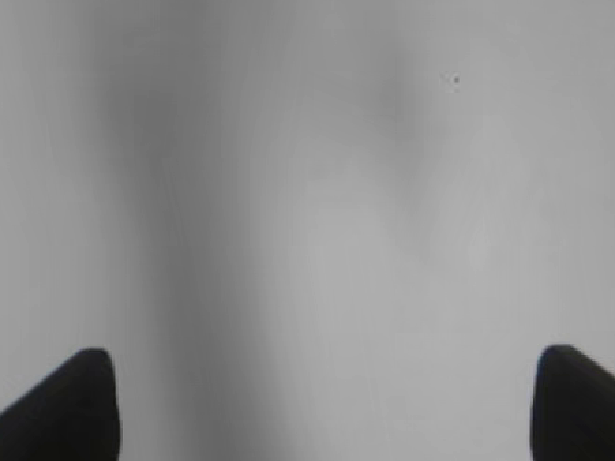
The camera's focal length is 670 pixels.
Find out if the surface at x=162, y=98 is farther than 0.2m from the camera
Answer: yes
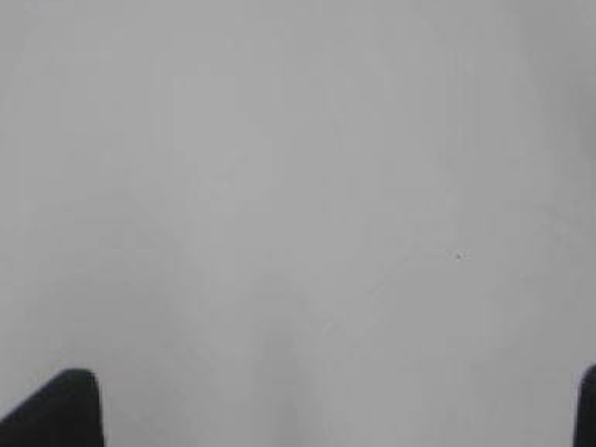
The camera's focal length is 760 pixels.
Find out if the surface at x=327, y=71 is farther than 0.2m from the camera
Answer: yes
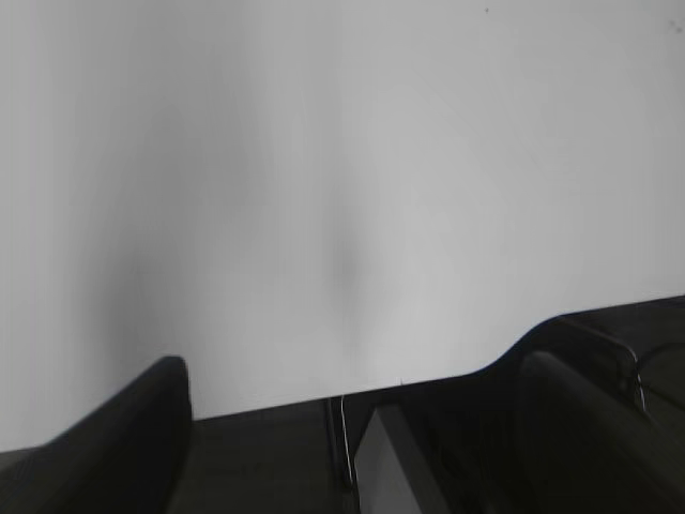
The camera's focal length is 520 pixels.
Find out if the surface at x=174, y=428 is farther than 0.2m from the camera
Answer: no
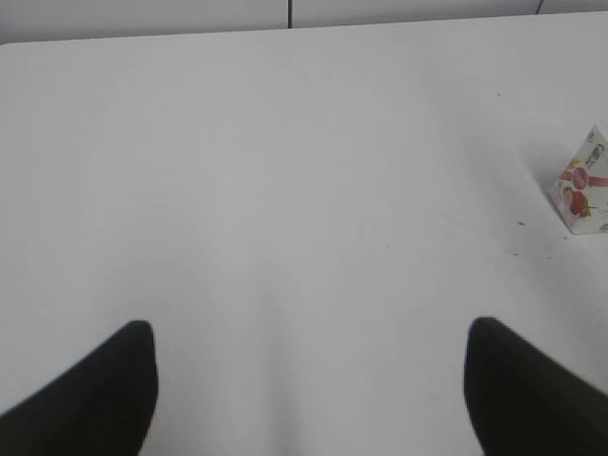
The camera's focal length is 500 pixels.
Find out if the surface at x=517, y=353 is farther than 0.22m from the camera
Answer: no
